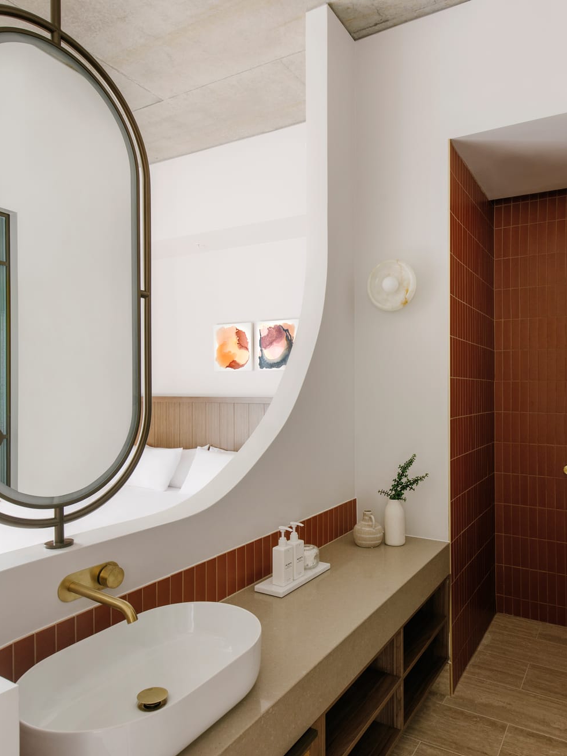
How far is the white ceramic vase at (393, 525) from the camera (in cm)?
236.5
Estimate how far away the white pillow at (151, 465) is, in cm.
372.3
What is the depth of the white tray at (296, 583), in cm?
186.4
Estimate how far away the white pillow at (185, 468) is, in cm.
378.3
